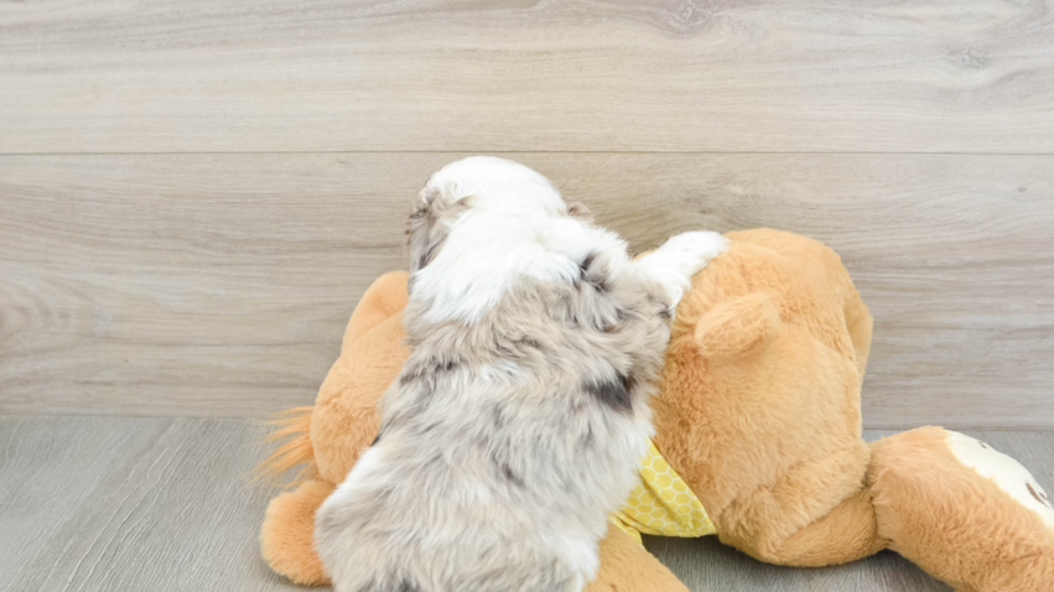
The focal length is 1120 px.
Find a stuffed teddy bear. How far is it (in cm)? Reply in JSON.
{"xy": [732, 471], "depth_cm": 67.4}
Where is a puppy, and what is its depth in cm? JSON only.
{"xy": [496, 450], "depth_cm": 58.5}
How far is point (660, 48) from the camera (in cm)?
75.3
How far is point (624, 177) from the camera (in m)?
0.788
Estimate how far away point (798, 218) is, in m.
0.797
